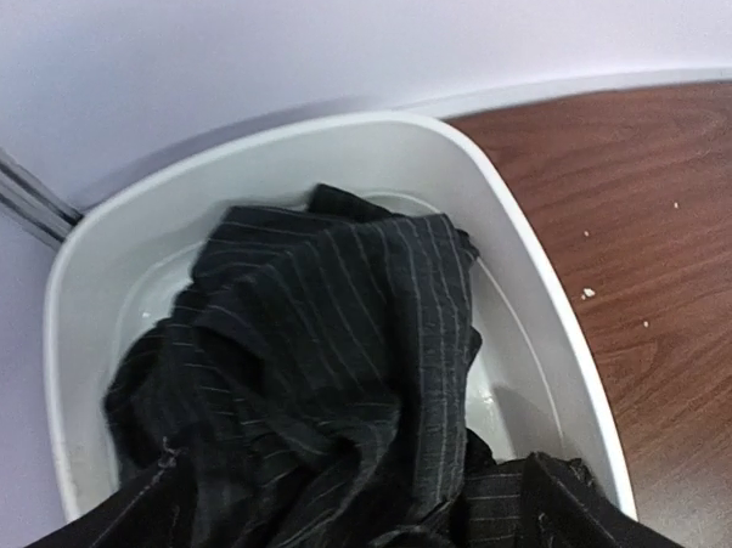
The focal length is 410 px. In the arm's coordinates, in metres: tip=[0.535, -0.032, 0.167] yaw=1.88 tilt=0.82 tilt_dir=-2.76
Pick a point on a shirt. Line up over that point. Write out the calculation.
Shirt: pixel (343, 366)
Where the gripper would land: (369, 460)
Offset right in the image ≈ -0.012 m
Offset up in the image ≈ 0.042 m
Image right, in the arm's axes = (cos(yaw), sin(yaw)) = (cos(1.88), sin(1.88)) = (-0.304, 0.953)
Image up, in the arm's axes = (-sin(yaw), cos(yaw)) = (-0.953, -0.304)
Move = offset right · image right + offset up · image up = -0.012 · (-0.304, 0.953) + 0.042 · (-0.953, -0.304) = (-0.036, -0.024) m
Target = tip + move = (0.535, -0.032) + (-0.036, -0.024) = (0.499, -0.056) m
Length of the move = √((-0.036)² + (-0.024)²) = 0.043 m
Lined up already (within 0.02 m)? 0.043 ≥ 0.02, so no
